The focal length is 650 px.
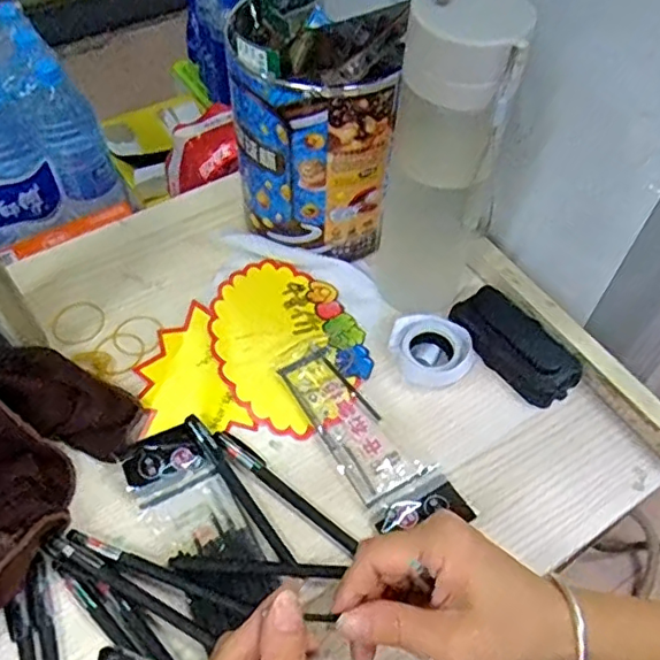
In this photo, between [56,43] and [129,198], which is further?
[56,43]

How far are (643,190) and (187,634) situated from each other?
48.1 cm

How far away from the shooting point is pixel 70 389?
466 millimetres

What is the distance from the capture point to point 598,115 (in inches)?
19.69

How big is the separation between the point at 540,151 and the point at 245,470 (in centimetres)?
35.6

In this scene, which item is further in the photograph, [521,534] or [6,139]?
[6,139]

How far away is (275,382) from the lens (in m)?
0.50

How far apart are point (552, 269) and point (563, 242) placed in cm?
3.0

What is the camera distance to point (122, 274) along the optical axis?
0.56m

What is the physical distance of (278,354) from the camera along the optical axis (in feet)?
1.68

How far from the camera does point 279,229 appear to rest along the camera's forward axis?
21.55 inches

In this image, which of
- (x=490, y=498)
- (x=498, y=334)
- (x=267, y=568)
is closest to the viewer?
(x=267, y=568)

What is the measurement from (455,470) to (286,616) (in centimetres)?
20.4

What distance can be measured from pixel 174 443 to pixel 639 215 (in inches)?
16.79

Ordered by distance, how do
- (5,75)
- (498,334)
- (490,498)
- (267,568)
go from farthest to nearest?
1. (5,75)
2. (498,334)
3. (490,498)
4. (267,568)

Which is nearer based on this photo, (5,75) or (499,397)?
(499,397)

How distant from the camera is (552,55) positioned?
483 millimetres

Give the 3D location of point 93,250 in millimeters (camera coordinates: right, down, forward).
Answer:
(-208, -70, 572)

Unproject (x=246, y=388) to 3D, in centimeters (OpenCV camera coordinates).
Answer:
(-6.4, 4.5, 49.9)

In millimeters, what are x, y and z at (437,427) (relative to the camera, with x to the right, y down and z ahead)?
(81, 73, 490)

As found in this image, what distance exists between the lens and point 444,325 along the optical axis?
1.699ft

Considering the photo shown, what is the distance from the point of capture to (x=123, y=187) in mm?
1001

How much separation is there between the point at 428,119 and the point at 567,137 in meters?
0.18
